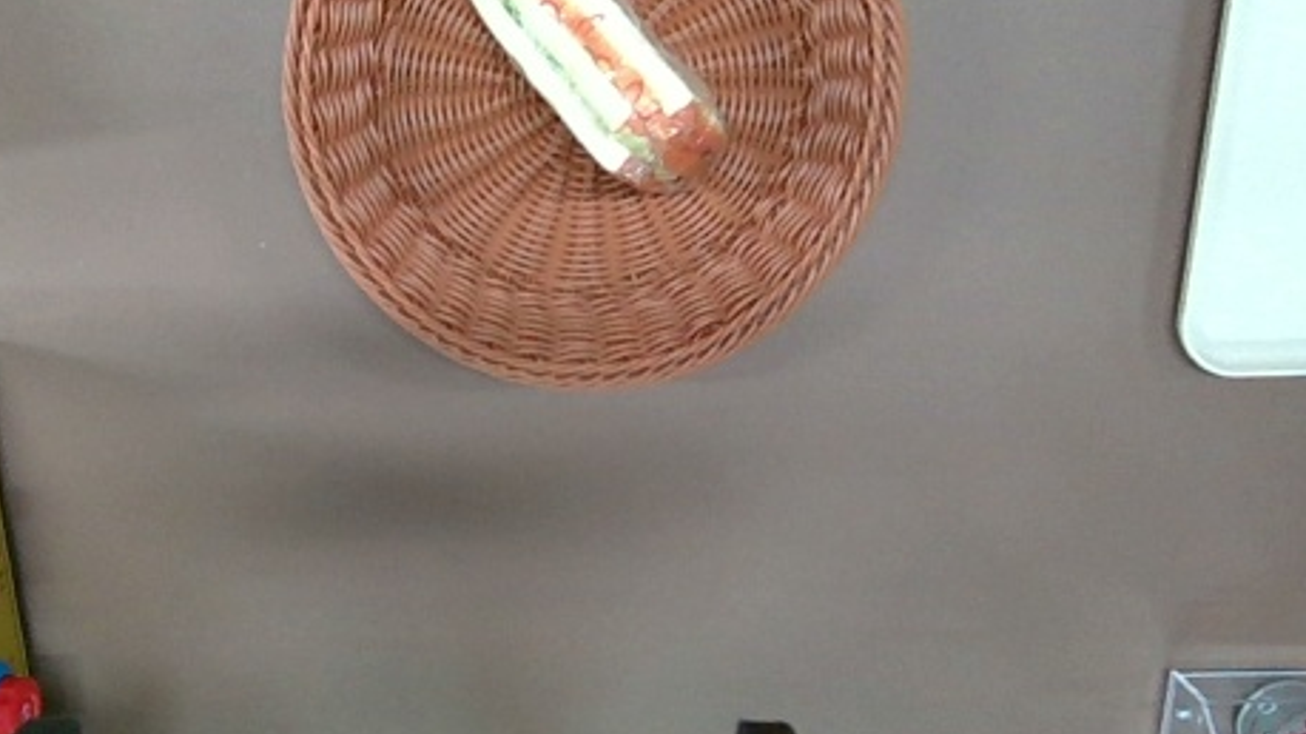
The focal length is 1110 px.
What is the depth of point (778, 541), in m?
0.648
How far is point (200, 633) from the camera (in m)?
0.685
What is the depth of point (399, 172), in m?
0.582
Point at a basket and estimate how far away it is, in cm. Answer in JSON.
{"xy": [436, 200], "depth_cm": 58.7}
